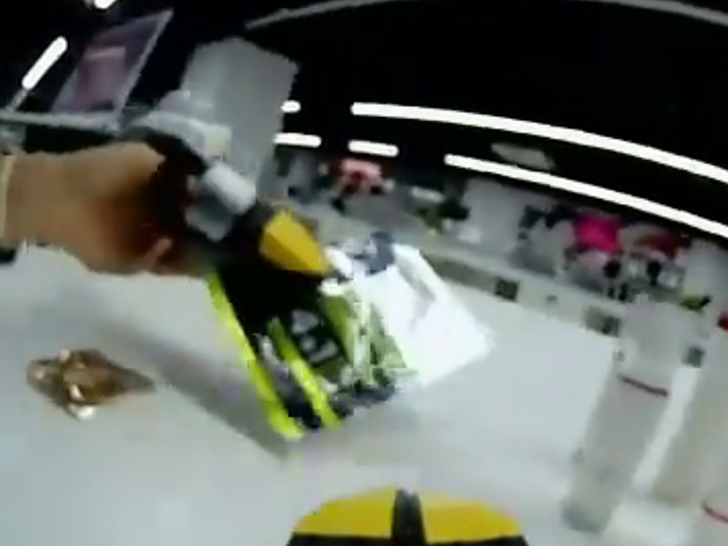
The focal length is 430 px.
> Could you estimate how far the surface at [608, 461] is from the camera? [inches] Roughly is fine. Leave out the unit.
7
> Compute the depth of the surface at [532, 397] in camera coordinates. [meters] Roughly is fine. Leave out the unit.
0.43
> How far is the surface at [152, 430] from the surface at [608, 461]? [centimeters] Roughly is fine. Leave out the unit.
23
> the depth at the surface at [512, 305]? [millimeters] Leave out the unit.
1004
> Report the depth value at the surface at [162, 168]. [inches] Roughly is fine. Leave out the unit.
10
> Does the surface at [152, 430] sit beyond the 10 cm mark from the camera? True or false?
True.
